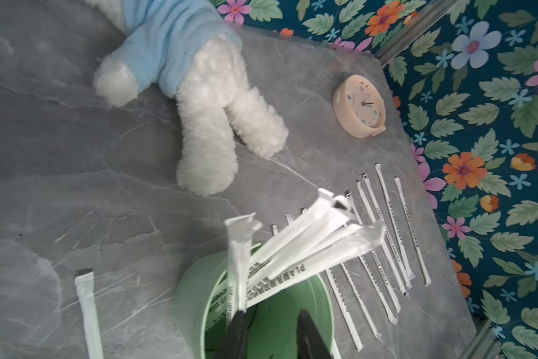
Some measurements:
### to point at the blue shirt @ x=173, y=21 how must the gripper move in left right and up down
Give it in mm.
left 107, up 133

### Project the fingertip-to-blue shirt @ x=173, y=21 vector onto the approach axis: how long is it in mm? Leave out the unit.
225

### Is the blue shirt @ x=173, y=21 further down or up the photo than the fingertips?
up

